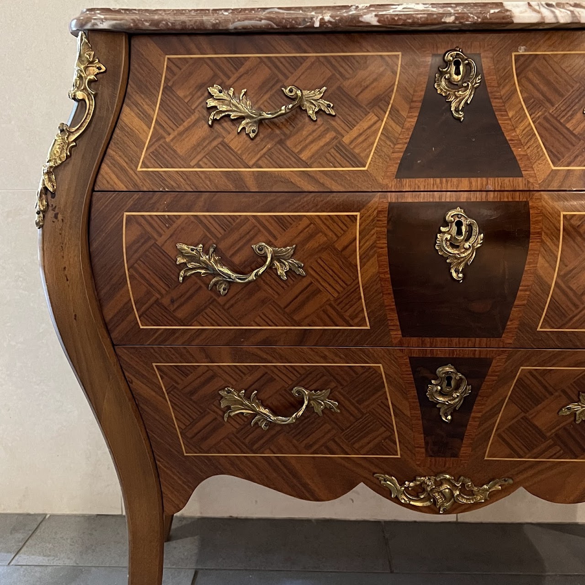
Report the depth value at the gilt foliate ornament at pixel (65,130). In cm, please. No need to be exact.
Approximately 111 cm.
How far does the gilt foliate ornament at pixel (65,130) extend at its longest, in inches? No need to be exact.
Approximately 11 in.
